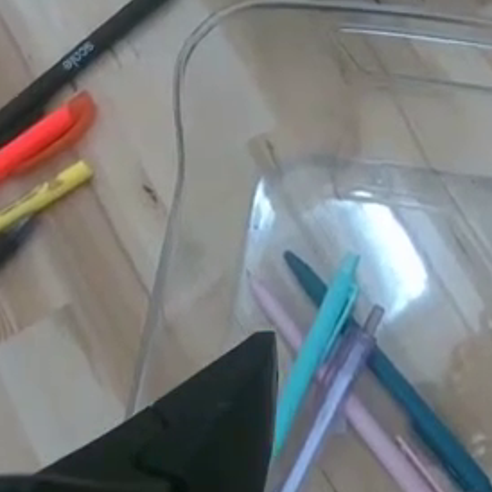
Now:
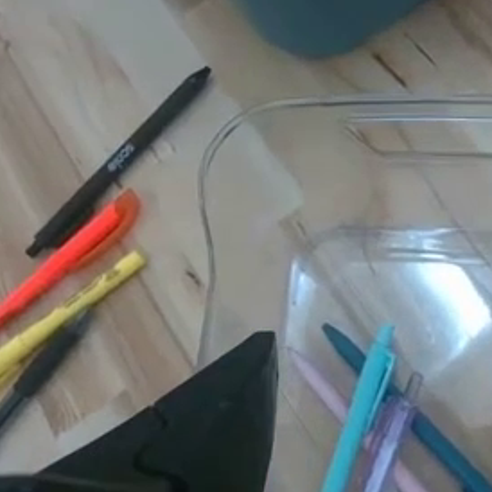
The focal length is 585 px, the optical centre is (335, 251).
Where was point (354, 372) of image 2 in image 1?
[313, 302]
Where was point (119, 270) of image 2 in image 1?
[64, 179]
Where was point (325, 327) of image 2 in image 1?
[287, 255]
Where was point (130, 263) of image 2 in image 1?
[77, 172]
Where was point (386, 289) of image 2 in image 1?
[353, 223]
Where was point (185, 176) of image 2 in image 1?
[148, 85]
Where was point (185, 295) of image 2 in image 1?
[141, 210]
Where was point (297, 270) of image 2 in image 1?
[262, 193]
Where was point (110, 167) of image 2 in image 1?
[65, 65]
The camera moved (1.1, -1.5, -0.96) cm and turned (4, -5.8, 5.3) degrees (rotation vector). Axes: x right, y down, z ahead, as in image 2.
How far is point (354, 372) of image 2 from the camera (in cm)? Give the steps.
In image 1: (313, 302)
Lens distortion: small
Corrected for the turn = (313, 302) rotated by (-4, 5.8, -5.3) degrees = (379, 343)
Disparity in y = 343 − 372 = -29 px
Pixels from centre = 343 − 251 = 92 px
Depth = (focal length × move down − pixels from centre × move ahead) / disparity = (585 × (-1.5) − 92 × (-0.96)) / (-29) = (-877.5 − (-88.32)) / (-29) = -789.18 / (-29) = 27.2 cm
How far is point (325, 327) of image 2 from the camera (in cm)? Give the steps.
In image 1: (287, 255)
Lens distortion: small
Corrected for the turn = (287, 255) rotated by (-4, 5.8, -5.3) degrees = (349, 298)
Disparity in y = 298 − 327 = -29 px
Pixels from centre = 298 − 251 = 47 px
Depth = (focal length × move down − pixels from centre × move ahead) / disparity = (585 × (-1.5) − 47 × (-0.96)) / (-29) = (-877.5 − (-45.12)) / (-29) = -832.38 / (-29) = 28.7 cm
